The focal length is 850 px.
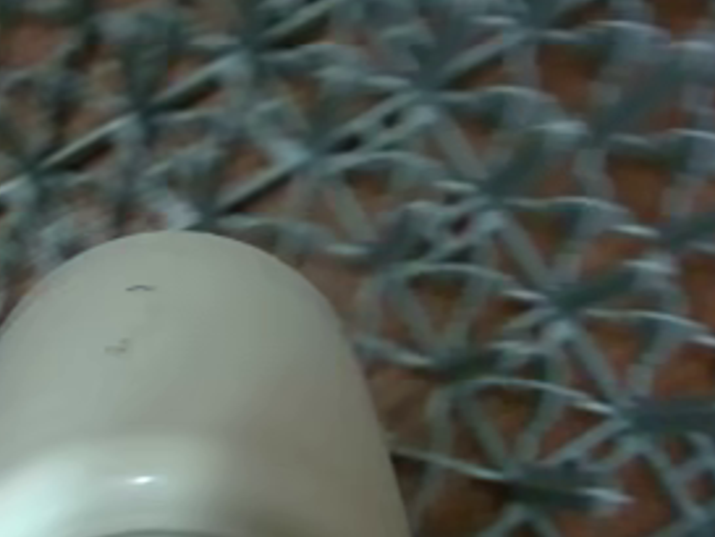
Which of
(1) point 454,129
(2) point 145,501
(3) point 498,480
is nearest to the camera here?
(2) point 145,501

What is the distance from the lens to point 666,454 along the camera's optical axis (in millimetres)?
362

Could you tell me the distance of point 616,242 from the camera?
1.231 feet

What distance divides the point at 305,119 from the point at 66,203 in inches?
4.21

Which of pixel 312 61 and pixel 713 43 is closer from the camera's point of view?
pixel 312 61

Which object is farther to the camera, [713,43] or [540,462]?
[713,43]

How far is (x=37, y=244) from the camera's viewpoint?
34.1cm

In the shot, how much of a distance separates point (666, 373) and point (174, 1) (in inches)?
10.02

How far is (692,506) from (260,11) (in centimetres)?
26.4

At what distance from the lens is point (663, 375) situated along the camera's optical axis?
36.9 centimetres

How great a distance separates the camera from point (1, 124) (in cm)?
34.9

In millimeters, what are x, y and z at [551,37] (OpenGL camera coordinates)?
(77, 95, -393)

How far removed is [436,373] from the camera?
357mm

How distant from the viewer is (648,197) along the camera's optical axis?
1.254 ft

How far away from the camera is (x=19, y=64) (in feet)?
1.182

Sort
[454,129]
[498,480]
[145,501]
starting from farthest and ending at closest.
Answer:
[454,129]
[498,480]
[145,501]

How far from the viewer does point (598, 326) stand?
0.369m

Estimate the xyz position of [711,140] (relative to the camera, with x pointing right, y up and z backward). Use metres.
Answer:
(0.137, 0.050, -0.386)

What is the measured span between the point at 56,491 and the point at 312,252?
28.8cm

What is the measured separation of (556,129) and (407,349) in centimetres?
10.8

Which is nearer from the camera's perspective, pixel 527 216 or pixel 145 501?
pixel 145 501

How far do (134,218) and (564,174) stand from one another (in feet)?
0.580

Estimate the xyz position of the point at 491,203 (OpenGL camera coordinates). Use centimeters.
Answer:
(5.1, 2.6, -37.1)
